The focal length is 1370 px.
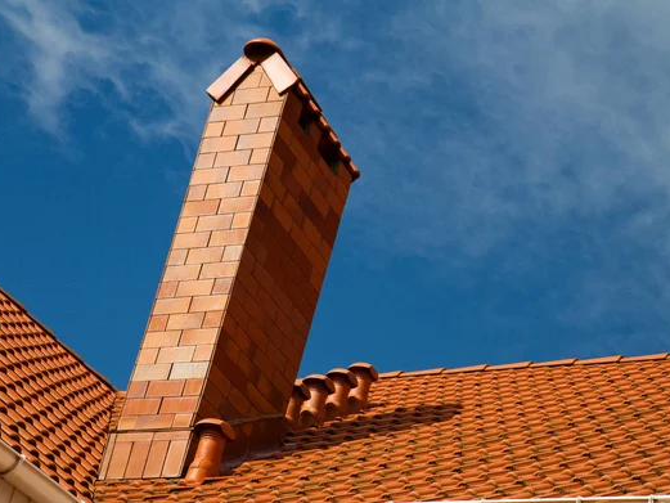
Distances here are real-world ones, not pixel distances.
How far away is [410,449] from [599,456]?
1893 millimetres

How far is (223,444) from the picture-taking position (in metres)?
11.7

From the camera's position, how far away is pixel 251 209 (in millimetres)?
12922

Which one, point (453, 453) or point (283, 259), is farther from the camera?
point (283, 259)

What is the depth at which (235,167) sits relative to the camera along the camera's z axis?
1339 cm

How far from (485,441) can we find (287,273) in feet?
9.42

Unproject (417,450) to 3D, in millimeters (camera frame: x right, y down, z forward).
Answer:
(696, 1685, 11564)

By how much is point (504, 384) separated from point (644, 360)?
146cm

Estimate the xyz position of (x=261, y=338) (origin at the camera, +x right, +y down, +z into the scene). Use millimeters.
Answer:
(-684, 816, 12781)

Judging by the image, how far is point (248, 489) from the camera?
36.3 feet

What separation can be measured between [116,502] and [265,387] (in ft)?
7.44

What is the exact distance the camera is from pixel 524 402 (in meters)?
13.1

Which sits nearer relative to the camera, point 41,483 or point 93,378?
point 41,483

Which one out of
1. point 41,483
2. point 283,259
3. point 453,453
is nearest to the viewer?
point 41,483

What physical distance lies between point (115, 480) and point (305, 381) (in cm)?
255

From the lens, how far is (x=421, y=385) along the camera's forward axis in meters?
14.8

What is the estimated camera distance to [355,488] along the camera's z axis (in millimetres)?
10491

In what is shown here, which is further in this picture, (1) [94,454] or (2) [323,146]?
(2) [323,146]

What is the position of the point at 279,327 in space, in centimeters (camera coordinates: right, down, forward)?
(-53, 73, 1309)

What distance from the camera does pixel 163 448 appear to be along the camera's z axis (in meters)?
11.8

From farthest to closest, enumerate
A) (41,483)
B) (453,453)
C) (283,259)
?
(283,259) > (453,453) > (41,483)

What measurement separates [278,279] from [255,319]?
0.61 metres

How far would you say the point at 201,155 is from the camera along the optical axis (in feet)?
45.3
